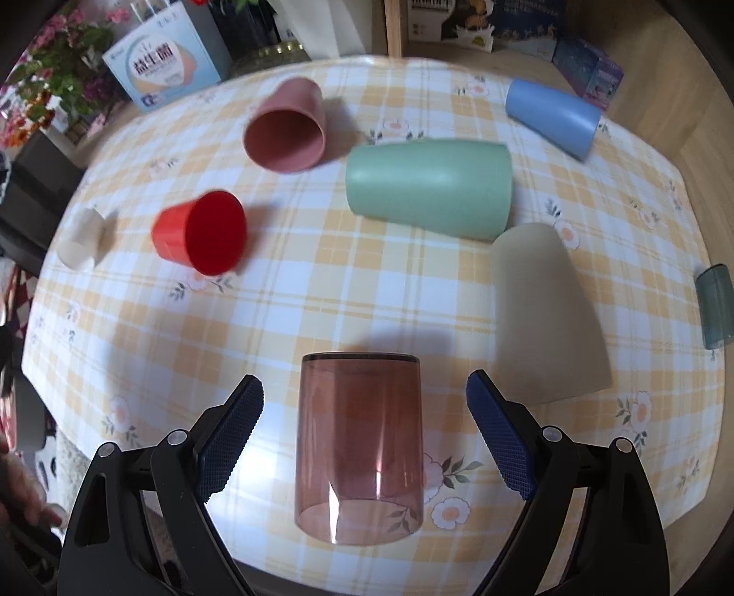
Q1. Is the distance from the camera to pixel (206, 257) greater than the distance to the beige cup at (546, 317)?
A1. yes

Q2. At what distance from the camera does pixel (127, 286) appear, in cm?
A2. 22.3 cm

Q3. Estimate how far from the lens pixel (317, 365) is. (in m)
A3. 0.125 m

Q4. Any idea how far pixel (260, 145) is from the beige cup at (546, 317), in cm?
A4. 25.7 cm

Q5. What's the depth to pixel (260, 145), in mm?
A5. 216 mm

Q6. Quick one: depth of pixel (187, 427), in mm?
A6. 176 mm

